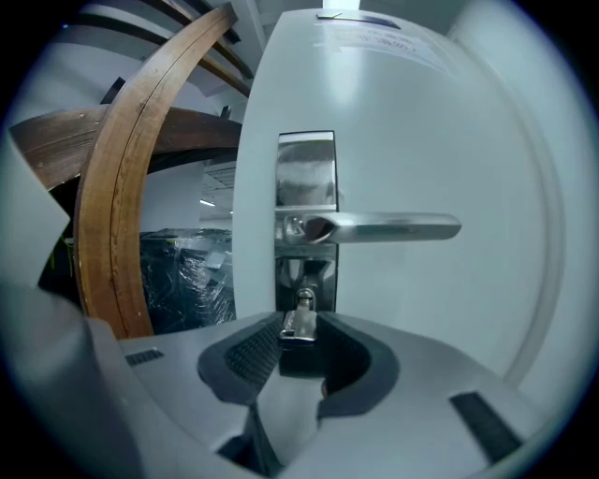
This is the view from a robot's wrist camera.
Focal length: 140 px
* **closest between the surface at column 303, row 167 and the surface at column 189, row 201:** the surface at column 303, row 167
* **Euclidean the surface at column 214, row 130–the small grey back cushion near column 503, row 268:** not in view
